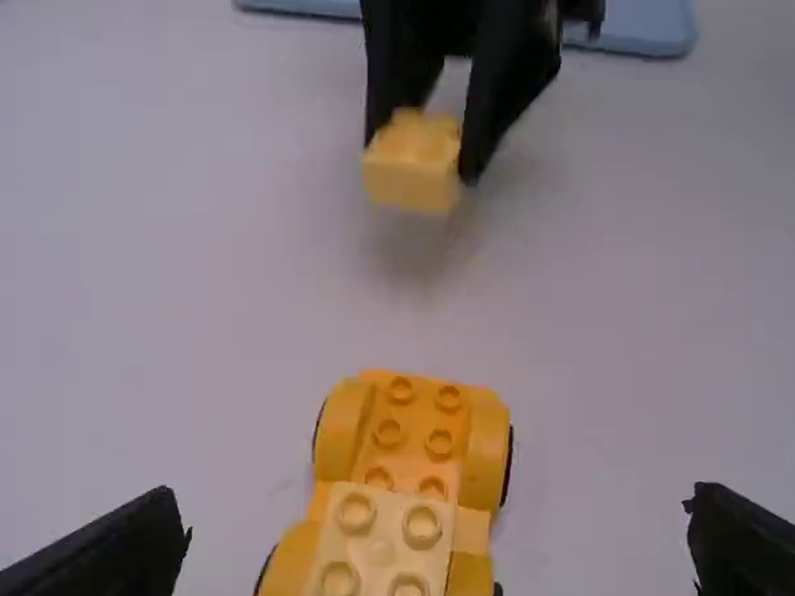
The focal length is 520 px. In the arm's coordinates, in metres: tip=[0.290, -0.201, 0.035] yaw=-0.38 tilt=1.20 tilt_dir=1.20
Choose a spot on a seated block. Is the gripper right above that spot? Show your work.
Seated block: pixel (378, 566)
Where the gripper would land: (441, 576)
Error right in the picture: about -0.015 m
Error up in the picture: about 0.002 m
Picture right, in the arm's axes = (cos(yaw), sin(yaw)) = (cos(-0.38), sin(-0.38)) = (0.929, -0.371)
Picture up, in the arm's axes = (-sin(yaw), cos(yaw)) = (0.371, 0.929)
Move = error right * picture right + error up * picture up = -0.015 * (0.929, -0.371) + 0.002 * (0.371, 0.929) = (-0.013, 0.007) m
Goal = tip + move = (0.290, -0.201) + (-0.013, 0.007) = (0.277, -0.194) m
Distance to move = sqrt((-0.013)^2 + 0.007^2) = 0.015 m
Lined up (within 0.02 m)? 0.015 < 0.02, so yes
